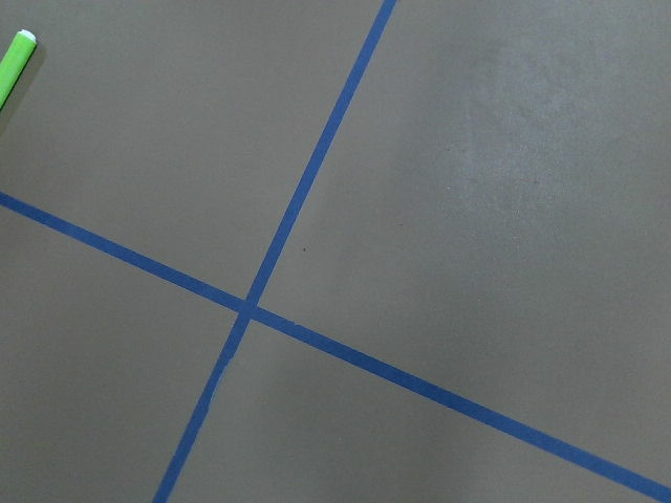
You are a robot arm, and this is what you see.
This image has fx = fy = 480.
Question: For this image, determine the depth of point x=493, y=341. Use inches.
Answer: 13.1 inches

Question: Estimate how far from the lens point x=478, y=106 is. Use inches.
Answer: 14.4 inches

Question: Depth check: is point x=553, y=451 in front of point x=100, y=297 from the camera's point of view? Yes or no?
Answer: yes

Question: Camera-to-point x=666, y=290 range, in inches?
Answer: 12.7 inches

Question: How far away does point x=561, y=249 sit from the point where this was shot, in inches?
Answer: 13.3 inches

